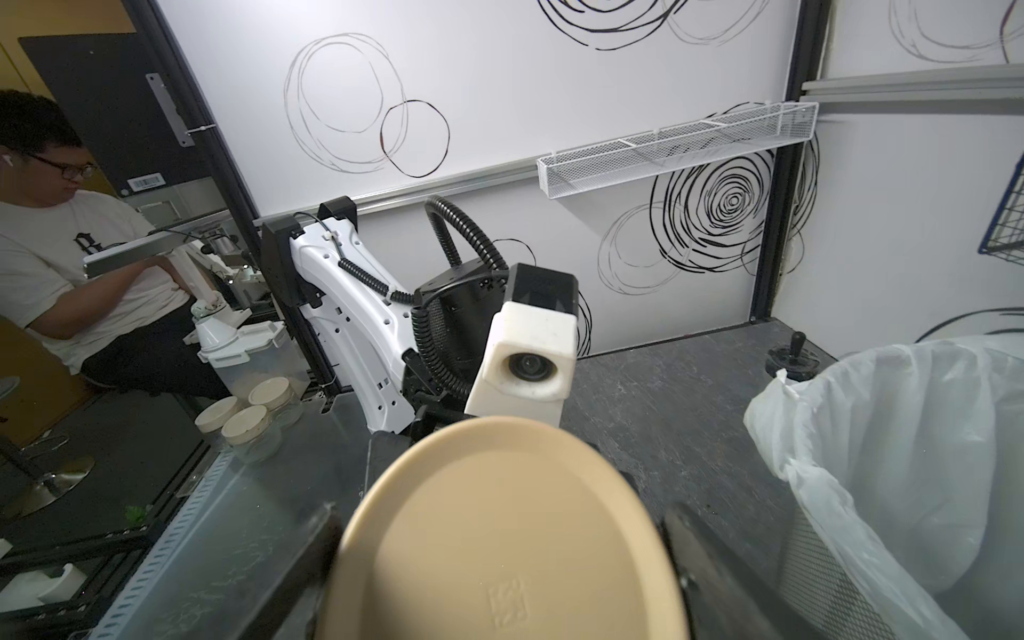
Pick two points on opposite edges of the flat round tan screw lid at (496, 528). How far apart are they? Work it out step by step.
Actual size ≈ 6.9 cm
Opposite edges: (346, 528), (656, 528)
Size in the image = 656 - 346 = 310 px
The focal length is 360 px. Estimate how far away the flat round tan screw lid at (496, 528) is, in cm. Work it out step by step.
Depth = focal length * actual size / size in the image = 360 * 6.9 / 310 = 8.0 cm
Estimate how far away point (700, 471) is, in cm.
52.8
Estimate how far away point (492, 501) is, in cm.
8.3
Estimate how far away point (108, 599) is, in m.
0.530
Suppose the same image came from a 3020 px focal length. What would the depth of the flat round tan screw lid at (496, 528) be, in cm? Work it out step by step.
Depth = focal length * actual size / size in the image = 3020 * 6.9 / 310 = 67.2 cm
